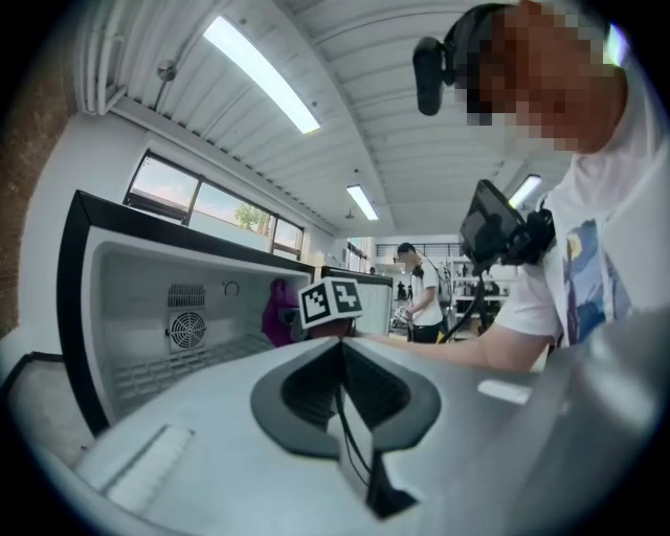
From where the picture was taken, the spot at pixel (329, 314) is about 8.4 in away.
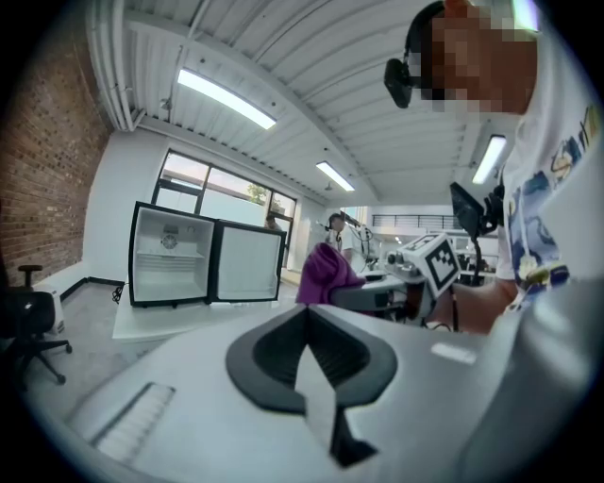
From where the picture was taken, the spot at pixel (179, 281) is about 26.0 in away.
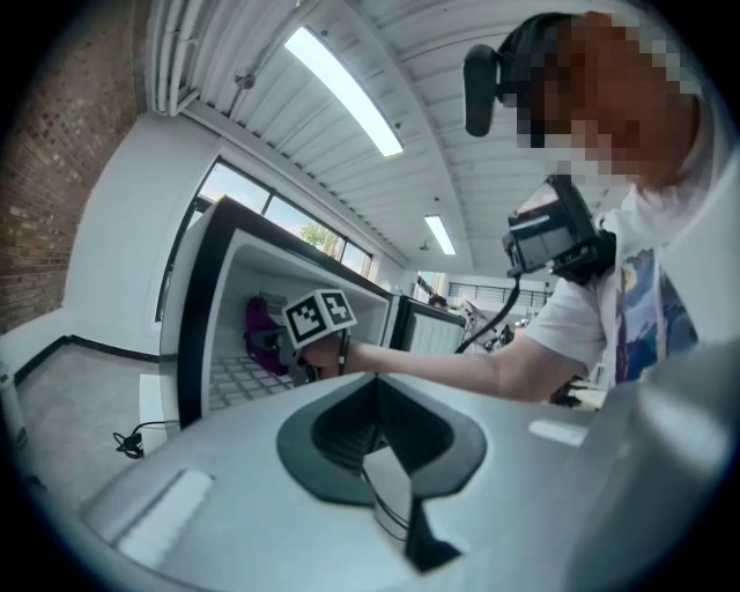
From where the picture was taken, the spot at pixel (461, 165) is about 56.8 in away.
